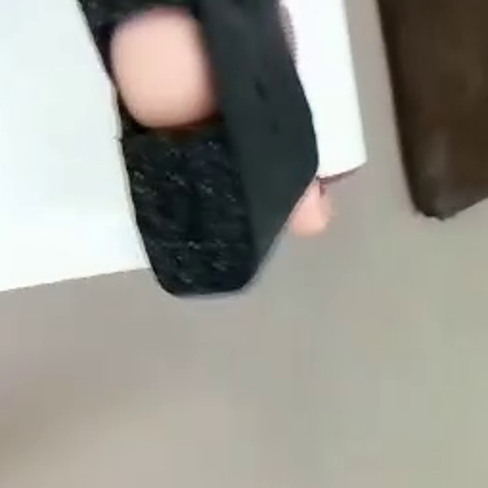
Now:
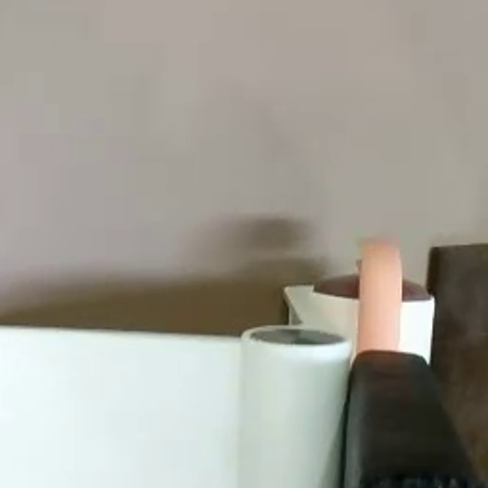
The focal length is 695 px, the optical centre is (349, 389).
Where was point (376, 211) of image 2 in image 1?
out of view
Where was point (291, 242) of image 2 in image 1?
out of view
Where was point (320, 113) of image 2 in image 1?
out of view
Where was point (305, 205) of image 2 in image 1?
out of view
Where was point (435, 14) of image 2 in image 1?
out of view
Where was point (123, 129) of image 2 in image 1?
out of view
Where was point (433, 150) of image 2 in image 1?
out of view
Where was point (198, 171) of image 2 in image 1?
out of view
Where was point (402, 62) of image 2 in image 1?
out of view
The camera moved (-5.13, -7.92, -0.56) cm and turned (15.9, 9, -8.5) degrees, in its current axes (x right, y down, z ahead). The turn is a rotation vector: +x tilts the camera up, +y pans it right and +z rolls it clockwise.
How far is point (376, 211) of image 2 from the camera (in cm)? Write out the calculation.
Match in image 1: out of view, so can't triangulate
Depth by eye ≈ 28.8 cm
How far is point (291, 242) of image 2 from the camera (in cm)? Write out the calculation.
Match in image 1: out of view, so can't triangulate
Depth by eye ≈ 25.8 cm
